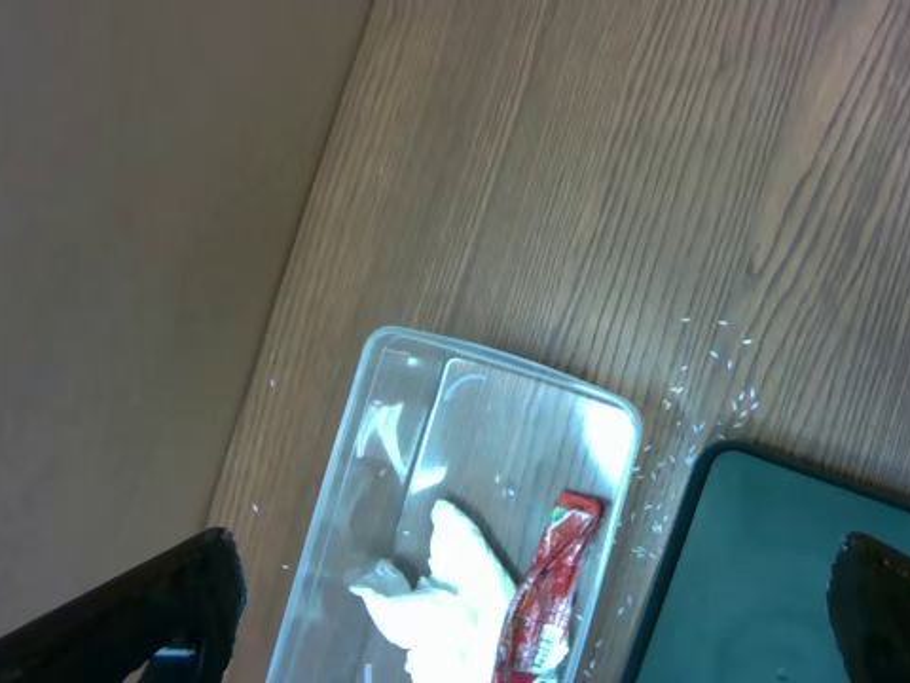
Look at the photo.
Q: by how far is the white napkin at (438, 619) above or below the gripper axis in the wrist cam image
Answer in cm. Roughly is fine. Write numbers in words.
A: twenty-eight centimetres down
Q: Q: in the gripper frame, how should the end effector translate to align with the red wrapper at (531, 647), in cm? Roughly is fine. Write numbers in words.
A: zero centimetres to the left and twenty-eight centimetres down
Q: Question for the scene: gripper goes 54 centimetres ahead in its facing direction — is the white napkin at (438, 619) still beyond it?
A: no
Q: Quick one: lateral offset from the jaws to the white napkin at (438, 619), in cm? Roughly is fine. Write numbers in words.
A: seven centimetres to the left
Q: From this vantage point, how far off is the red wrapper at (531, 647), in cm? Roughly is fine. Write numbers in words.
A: forty-one centimetres
